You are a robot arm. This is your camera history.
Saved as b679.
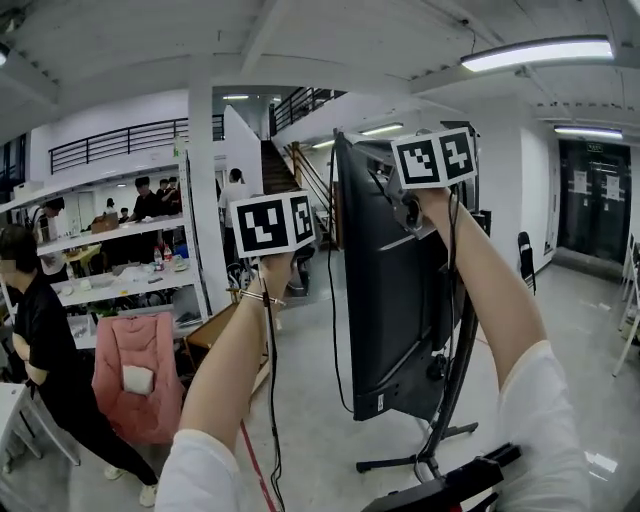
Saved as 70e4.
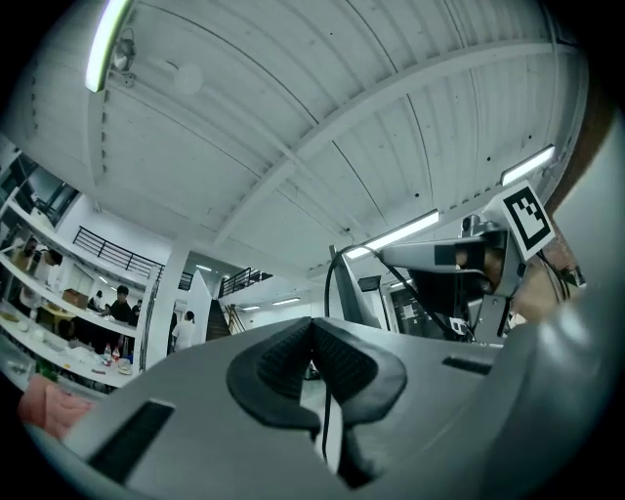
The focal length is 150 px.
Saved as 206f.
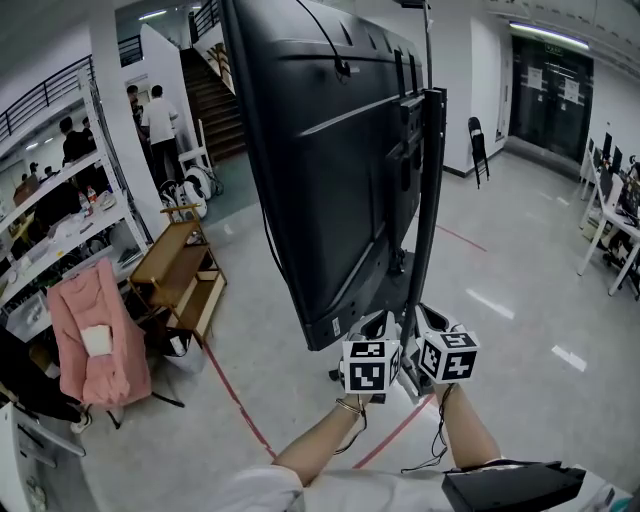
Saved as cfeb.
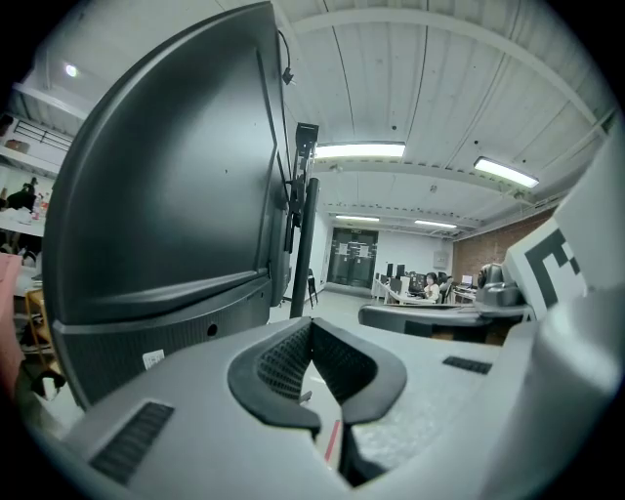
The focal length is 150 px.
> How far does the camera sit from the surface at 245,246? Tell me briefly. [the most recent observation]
Close to 0.25 m.
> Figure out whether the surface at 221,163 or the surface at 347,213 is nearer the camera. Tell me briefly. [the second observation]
The surface at 221,163, it seems.
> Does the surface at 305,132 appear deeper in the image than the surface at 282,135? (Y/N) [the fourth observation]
Y.
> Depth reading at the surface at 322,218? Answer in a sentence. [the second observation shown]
It's 1.88 m away.
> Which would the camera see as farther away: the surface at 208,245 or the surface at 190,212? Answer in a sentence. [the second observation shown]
The surface at 208,245 lies farther out.
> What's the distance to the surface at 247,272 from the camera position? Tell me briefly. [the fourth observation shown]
Looks like 0.26 m.
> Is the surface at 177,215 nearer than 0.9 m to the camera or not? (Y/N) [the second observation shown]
N.
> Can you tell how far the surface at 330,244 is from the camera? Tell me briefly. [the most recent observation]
About 5.12 m from the camera.
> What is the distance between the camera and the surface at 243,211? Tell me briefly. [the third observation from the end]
Estimated at 1.44 m.
